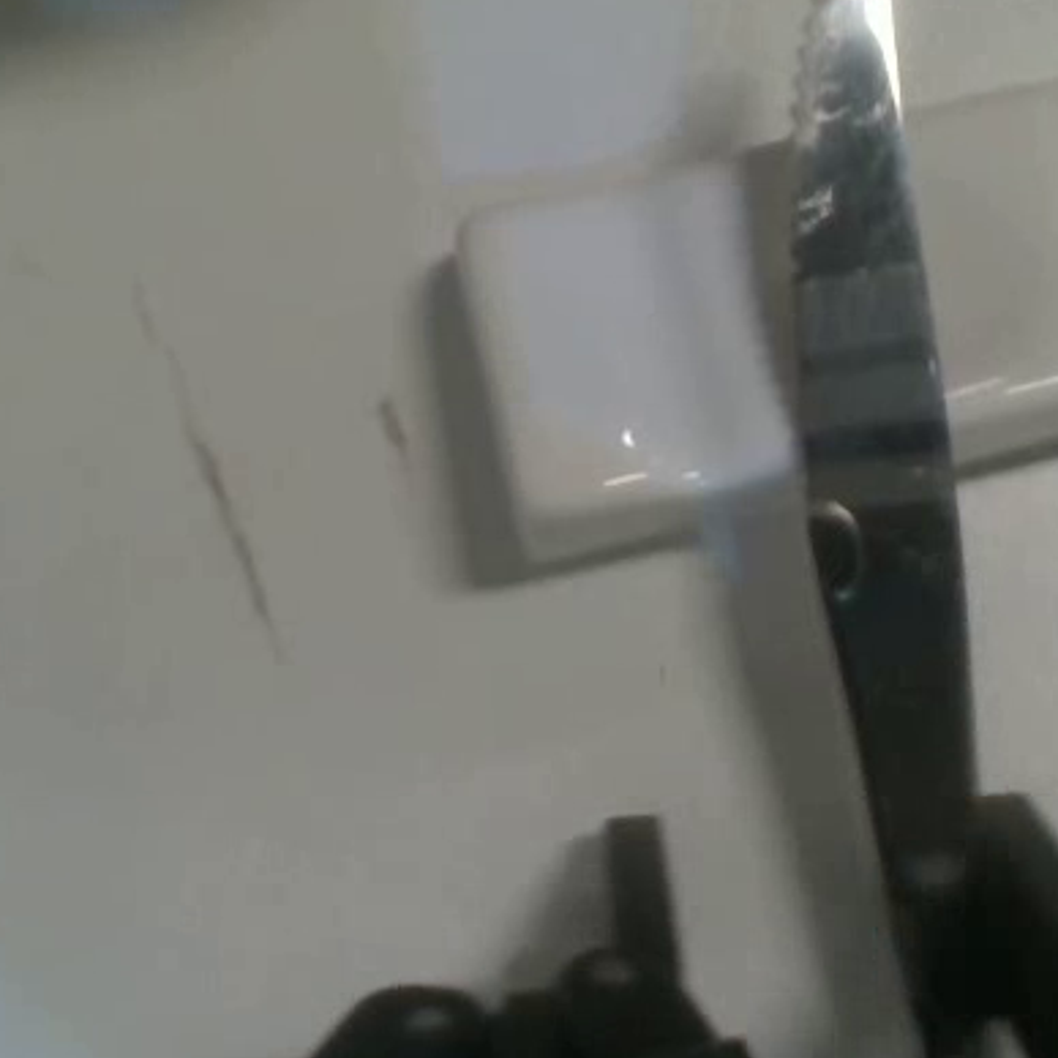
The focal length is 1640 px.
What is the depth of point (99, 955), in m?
0.193
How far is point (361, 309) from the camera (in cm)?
20.4
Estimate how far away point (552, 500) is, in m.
0.183
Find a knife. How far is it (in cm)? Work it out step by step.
Location: (871, 404)
Edge pixels: (818, 571), (962, 556)
Span in the image = sqrt((962 - 818)^2 + (571 - 556)^2) = 145 px
Physical span: about 1.6 cm
Distance = focal length * physical span / span in the image = 1640 * 1.6 / 145 = 18.1 cm
